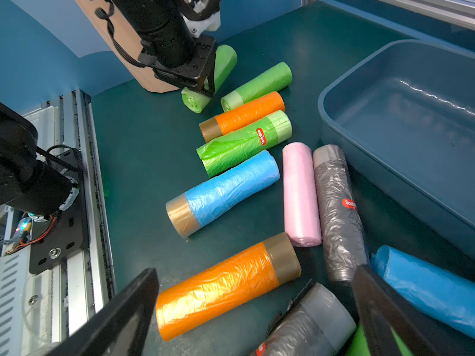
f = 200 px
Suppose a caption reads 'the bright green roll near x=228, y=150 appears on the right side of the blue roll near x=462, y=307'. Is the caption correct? no
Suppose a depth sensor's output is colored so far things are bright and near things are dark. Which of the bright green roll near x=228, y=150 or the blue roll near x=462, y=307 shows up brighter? the bright green roll
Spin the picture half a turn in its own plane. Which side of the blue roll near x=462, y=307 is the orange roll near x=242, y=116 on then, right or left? right
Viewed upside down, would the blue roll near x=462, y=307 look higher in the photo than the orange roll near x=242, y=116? yes
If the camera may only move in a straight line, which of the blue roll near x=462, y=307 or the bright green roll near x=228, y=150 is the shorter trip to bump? the blue roll
